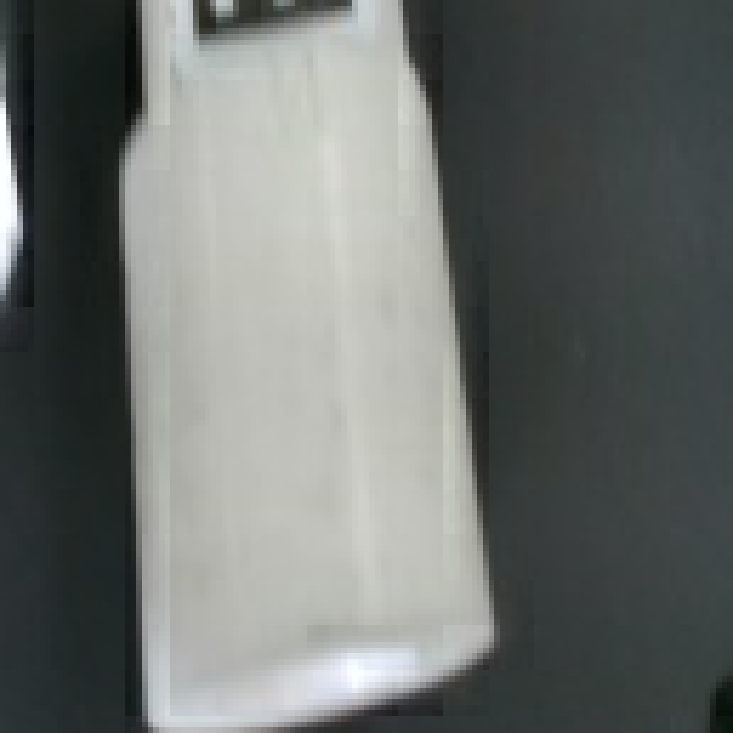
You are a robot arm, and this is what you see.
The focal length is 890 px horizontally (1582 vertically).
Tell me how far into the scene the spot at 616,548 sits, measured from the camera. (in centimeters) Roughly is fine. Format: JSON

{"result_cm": 15}

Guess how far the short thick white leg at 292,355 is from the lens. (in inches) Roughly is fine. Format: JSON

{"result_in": 4}

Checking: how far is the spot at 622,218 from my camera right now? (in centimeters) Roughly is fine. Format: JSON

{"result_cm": 15}

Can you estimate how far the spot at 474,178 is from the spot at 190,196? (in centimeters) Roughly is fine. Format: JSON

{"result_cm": 6}

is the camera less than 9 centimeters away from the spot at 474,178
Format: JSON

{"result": false}

